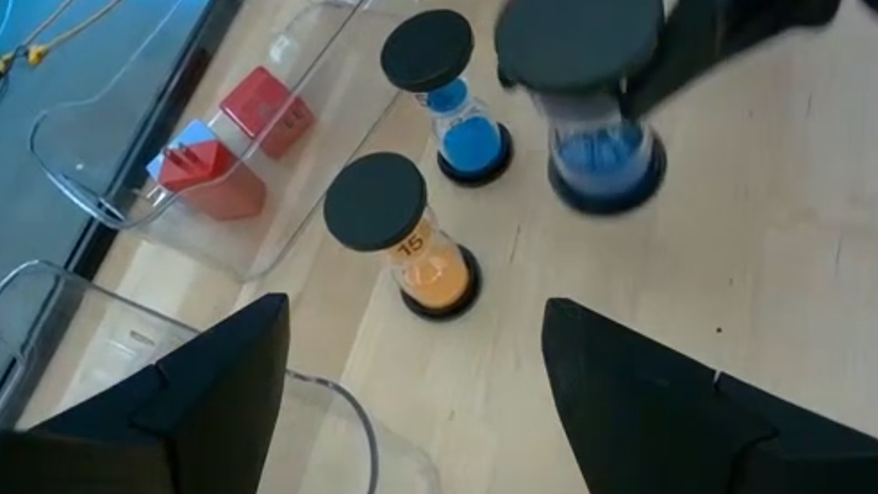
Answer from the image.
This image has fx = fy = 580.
Does the black cap at [377, 193] lie farther from the camera than the red block at [254, 104], or closer to it?
A. farther
B. closer
Answer: B
Check this for me: is the black cap at [377, 193] narrower than 77 mm?
A. No
B. Yes
Answer: B
which way must the red block at [254, 104] travel sideways to end up centred in the photo?
A. left
B. right
Answer: B
In this photo, which way must the red block at [254, 104] travel vertically to reach the black cap at [377, 193]: up or down?
A. up
B. down
Answer: B
Is the red block at [254, 104] too wide for fingers limited to a 90 mm opening?
A. No
B. Yes
Answer: A
